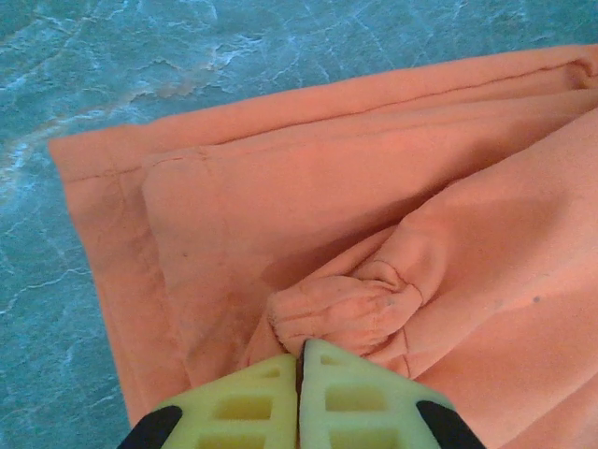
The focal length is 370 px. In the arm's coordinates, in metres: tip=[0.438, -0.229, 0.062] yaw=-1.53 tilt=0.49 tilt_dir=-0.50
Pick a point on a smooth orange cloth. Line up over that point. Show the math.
Smooth orange cloth: at (402, 217)
Going straight down, the gripper lands at: (268, 314)
Error right in the picture ~ 0.043 m
Error up in the picture ~ 0.035 m
Picture right, in the arm's axes = (cos(yaw), sin(yaw)) = (cos(-1.53), sin(-1.53)) = (0.041, -0.999)
Picture up, in the arm's axes = (-sin(yaw), cos(yaw)) = (0.999, 0.041)
Move = error right * picture right + error up * picture up = 0.043 * (0.041, -0.999) + 0.035 * (0.999, 0.041) = (0.037, -0.042) m
Target = tip + move = (0.438, -0.229) + (0.037, -0.042) = (0.475, -0.271) m
Length of the move = sqrt(0.037**2 + (-0.042)**2) = 0.056 m
Lined up to begin with (within 0.02 m)? 0.056 >= 0.02, so no
